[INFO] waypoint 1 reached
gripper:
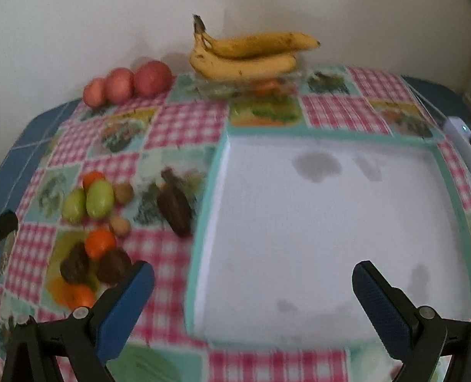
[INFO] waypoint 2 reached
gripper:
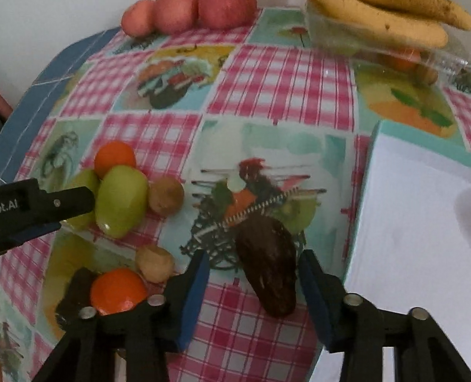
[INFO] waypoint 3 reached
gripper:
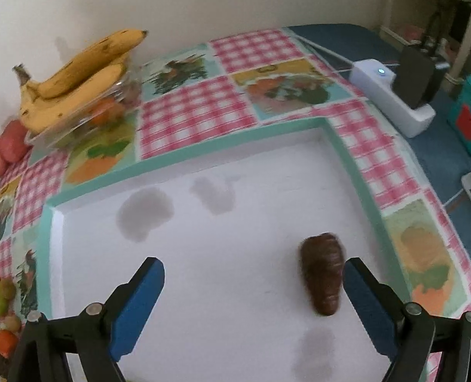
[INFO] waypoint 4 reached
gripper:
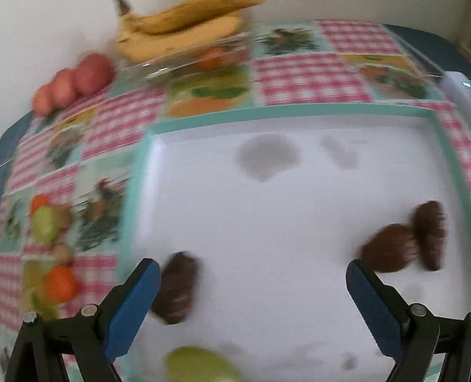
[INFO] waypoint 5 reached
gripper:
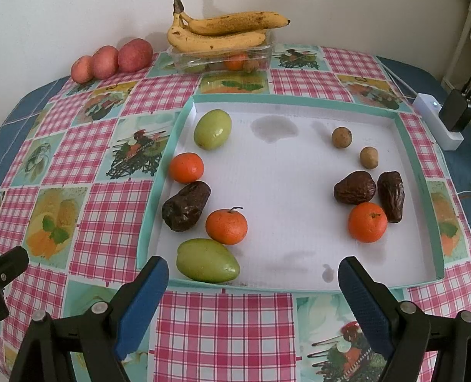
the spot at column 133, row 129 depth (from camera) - 329 millimeters
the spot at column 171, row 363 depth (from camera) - 165 millimeters
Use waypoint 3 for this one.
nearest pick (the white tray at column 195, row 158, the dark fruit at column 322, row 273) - The dark fruit
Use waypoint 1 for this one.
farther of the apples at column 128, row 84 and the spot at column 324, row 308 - The apples at column 128, row 84
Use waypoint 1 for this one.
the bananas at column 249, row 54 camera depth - 351 millimeters
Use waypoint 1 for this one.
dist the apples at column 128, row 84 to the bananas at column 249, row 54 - 260 millimeters
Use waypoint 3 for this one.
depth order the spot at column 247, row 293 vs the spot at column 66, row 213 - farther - The spot at column 66, row 213
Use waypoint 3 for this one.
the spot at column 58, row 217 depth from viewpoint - 207 millimeters
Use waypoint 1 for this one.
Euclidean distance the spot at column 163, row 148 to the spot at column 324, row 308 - 290 millimeters
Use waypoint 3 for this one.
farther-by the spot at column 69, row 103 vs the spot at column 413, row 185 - 49 millimeters
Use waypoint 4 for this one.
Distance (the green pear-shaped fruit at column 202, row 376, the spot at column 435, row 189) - 249 millimeters
